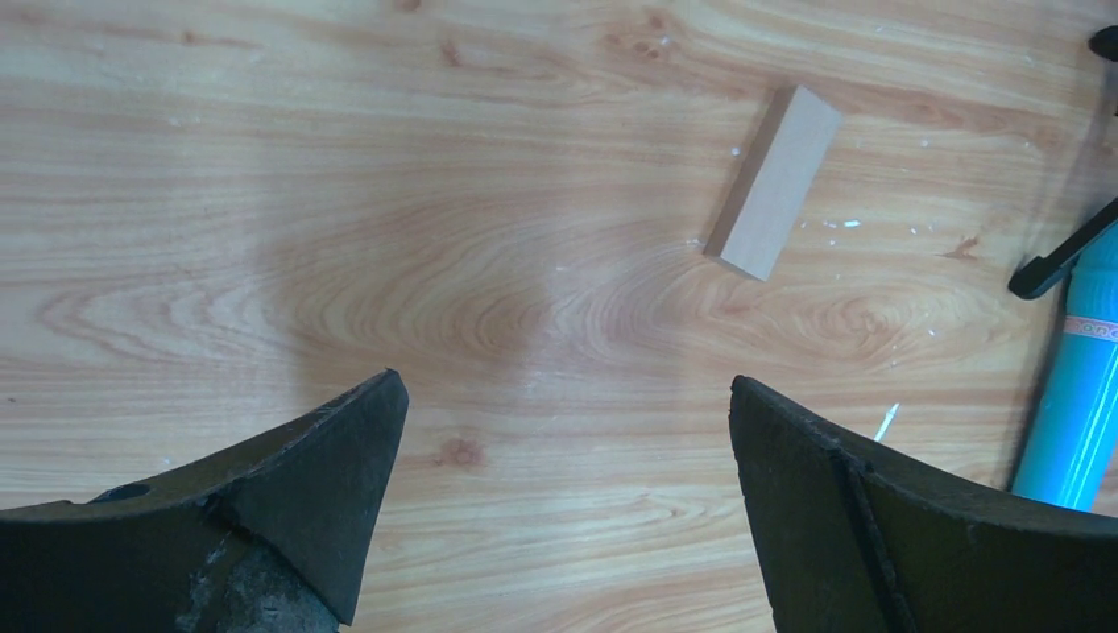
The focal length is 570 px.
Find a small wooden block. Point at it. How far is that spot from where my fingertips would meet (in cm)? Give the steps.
Where the fingertips would meet: pixel (563, 388), depth ≈ 14.9 cm
Small wooden block: pixel (802, 121), depth ≈ 22.5 cm
Ahead = object depth - fingertip depth = 22.5 - 14.9 = 7.6 cm
Right of the fingertips ≈ 9.4 cm
Down from the fingertips ≈ -9.7 cm
Distance = √(ahead² + right² + down²) = √(7.6² + 9.4² + (-9.7)²) = 15.5 cm
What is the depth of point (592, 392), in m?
0.229
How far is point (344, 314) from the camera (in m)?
0.194
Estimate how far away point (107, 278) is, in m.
0.170
